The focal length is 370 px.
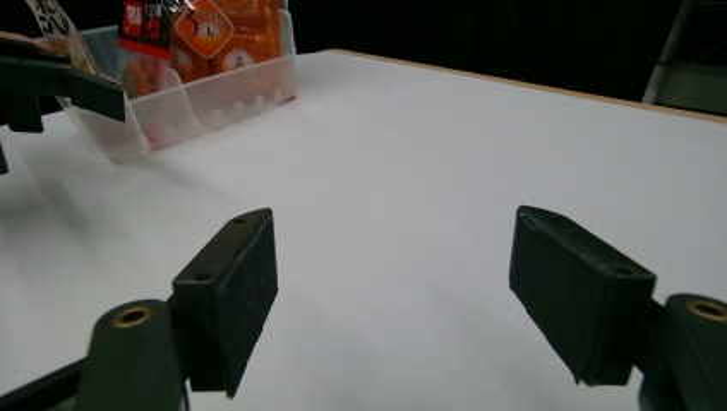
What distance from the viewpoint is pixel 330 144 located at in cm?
33.6

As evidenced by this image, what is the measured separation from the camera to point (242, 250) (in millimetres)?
78

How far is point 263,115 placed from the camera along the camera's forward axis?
1.337ft

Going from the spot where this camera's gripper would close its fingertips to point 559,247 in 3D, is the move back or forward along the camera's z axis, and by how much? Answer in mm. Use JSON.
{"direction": "back", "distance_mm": 33}

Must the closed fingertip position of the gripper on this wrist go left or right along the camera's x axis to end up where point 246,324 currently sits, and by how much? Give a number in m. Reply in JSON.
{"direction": "left", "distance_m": 0.033}

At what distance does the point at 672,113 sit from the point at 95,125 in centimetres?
52.0

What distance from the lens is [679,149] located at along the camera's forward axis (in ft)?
0.94

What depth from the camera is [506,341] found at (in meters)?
0.17

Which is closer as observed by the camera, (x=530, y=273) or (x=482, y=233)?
(x=530, y=273)

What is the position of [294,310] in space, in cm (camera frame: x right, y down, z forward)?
(-3.5, 5.3, 18.7)

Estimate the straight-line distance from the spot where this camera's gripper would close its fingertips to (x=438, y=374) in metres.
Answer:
0.08

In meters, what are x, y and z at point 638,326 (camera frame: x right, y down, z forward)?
(0.049, 0.022, 0.066)

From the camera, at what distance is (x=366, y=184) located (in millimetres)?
278

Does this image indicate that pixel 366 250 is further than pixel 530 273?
Yes

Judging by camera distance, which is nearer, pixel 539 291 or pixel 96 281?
pixel 539 291

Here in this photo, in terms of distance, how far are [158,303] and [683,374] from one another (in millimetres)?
84

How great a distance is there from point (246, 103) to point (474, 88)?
25.9 cm

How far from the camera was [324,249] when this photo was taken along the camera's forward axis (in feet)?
0.73

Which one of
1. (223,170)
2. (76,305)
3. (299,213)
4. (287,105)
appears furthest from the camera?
(287,105)

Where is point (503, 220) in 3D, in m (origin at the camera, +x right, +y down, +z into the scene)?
(0.088, 0.009, 0.233)

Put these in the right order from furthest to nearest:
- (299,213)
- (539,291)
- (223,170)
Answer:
(223,170) → (299,213) → (539,291)

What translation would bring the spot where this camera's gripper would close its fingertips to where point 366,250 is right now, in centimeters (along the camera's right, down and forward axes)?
(-0.7, 2.0, 10.6)

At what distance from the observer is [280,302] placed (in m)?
0.19

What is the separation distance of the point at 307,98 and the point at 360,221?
0.25 meters

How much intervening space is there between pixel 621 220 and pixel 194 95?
35.9cm

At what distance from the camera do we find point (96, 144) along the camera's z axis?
32.3cm

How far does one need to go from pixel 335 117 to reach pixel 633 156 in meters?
0.26
